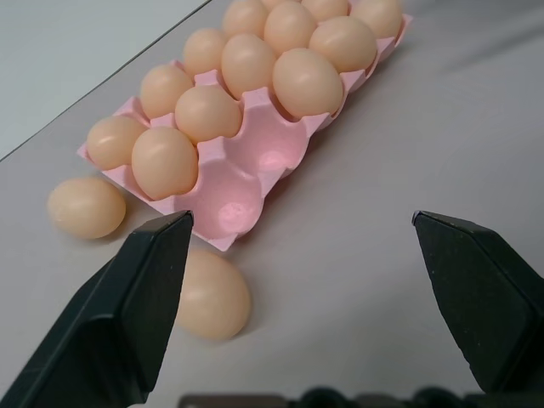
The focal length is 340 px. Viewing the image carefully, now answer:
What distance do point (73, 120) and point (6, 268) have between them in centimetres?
13.5

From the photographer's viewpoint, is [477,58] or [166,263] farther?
[477,58]

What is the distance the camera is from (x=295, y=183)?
0.21 metres

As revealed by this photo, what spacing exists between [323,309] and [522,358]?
11.1 cm

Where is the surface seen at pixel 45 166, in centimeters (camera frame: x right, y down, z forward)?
(-17.6, -3.0, 25.5)

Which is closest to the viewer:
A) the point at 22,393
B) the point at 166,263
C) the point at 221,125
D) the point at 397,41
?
the point at 22,393

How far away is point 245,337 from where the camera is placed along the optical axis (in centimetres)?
16.7

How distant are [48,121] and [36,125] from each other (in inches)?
0.44

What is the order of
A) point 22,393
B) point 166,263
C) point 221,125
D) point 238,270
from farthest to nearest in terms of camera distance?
point 221,125
point 238,270
point 166,263
point 22,393

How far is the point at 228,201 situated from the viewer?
0.20m

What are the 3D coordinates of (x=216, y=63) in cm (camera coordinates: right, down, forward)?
(-3.9, -9.8, 22.9)

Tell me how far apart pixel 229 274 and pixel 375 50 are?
173mm

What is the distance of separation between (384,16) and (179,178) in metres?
0.18

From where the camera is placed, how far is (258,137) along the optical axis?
212 mm

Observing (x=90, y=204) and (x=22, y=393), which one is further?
(x=90, y=204)

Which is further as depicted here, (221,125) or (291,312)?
(221,125)

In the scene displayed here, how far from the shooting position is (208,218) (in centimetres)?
19.6

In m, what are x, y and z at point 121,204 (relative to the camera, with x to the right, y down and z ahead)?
(-0.092, -0.001, 0.204)

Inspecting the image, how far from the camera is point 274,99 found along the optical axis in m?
0.21

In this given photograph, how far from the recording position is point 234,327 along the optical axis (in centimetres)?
15.6

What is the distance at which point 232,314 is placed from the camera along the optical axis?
0.504 ft

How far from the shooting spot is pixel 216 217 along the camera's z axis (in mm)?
200

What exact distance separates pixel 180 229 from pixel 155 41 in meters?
0.31
